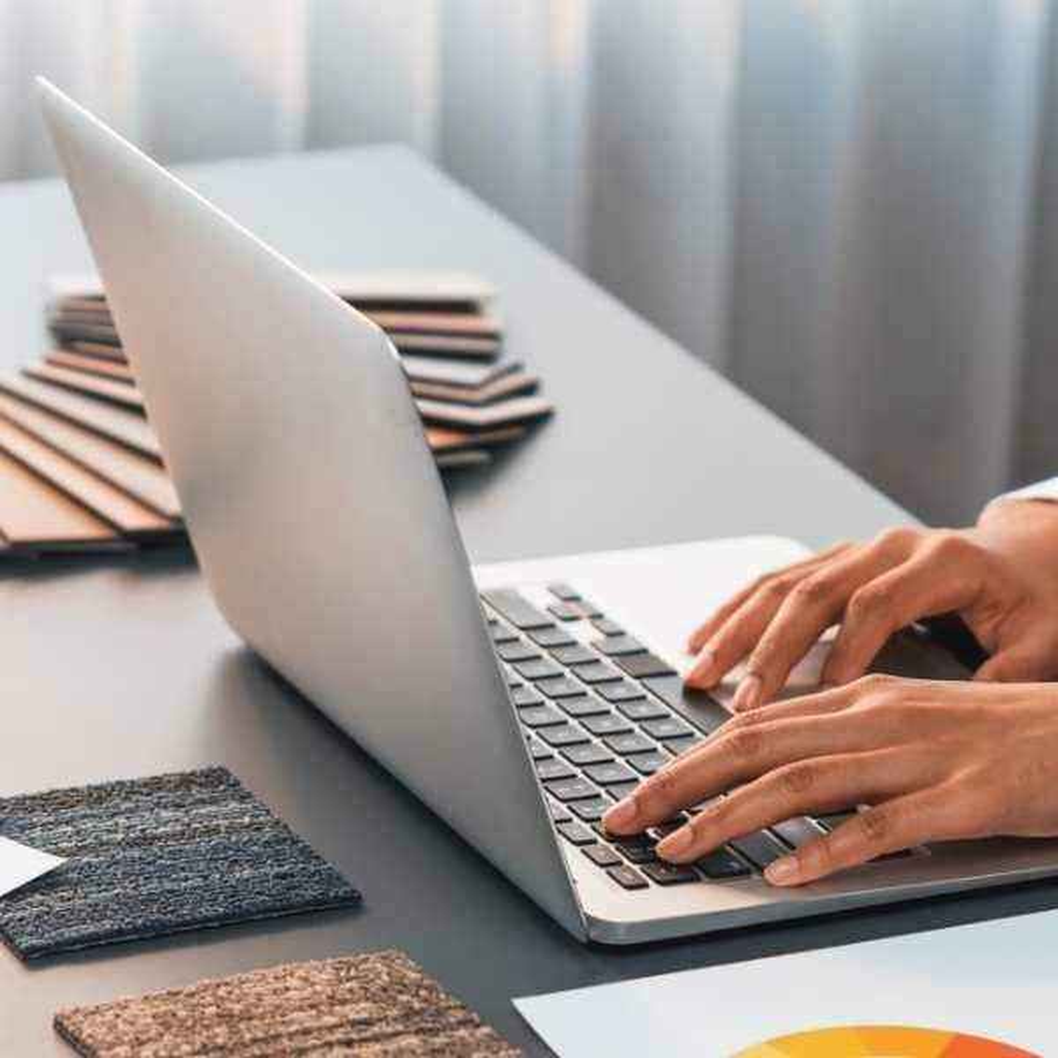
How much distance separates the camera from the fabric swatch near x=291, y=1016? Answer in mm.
1020 millimeters
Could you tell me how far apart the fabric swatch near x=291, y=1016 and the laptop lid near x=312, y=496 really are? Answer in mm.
199 millimeters
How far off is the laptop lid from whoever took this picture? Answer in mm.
1151 millimeters
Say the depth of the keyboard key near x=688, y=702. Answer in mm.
1251 millimeters
